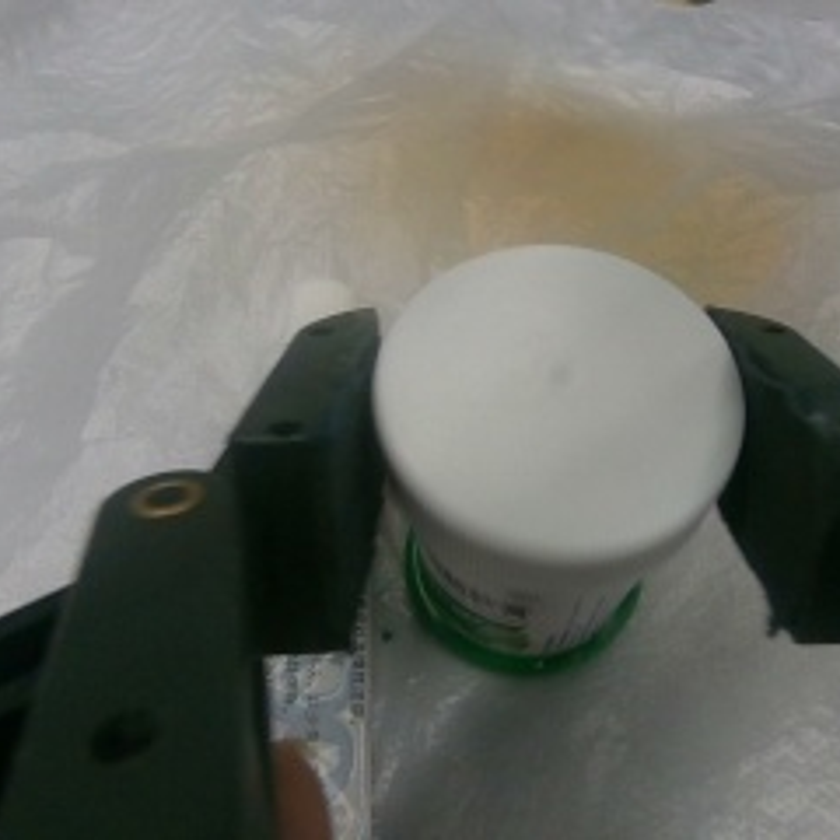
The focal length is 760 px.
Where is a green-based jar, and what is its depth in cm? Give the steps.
Pixel: (554, 411)
Opposite edges: (397, 321), (674, 552)
Apparent span = √((674 − 397)² + (552 − 321)²) = 361 px
True span ≈ 3.6 cm
Distance from the camera = focal length × true span ÷ apparent span = 760 × 3.6 ÷ 361 = 7.6 cm
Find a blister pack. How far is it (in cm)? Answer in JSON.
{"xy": [320, 719], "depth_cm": 9.9}
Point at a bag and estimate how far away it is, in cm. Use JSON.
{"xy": [22, 225], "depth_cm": 15.3}
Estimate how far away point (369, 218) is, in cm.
16.4
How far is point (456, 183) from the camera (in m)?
0.176
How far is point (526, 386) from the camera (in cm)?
7.4
